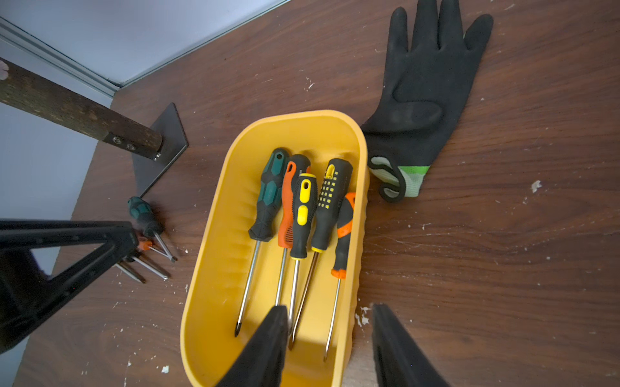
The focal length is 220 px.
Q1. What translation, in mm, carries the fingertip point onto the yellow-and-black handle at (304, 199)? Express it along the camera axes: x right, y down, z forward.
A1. -21, -46, 130

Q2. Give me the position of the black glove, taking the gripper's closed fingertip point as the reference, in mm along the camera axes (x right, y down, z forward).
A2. 111, -170, 135

